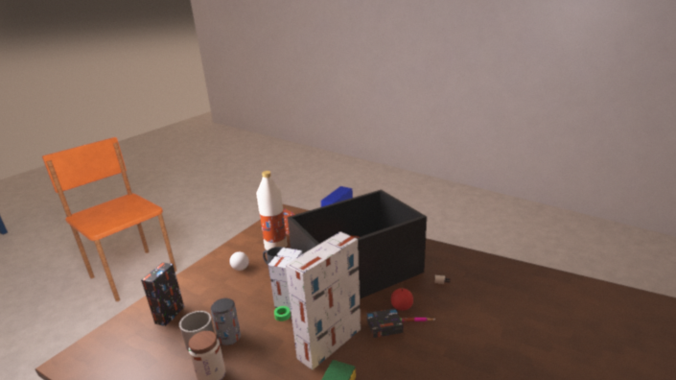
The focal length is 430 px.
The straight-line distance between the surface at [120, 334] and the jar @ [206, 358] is 1.3 ft.
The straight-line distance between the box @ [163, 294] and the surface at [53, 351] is 4.7 ft.
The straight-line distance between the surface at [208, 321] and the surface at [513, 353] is 2.8 ft.
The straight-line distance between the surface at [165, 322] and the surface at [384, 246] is 2.3 ft.
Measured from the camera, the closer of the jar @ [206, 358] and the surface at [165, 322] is the jar @ [206, 358].
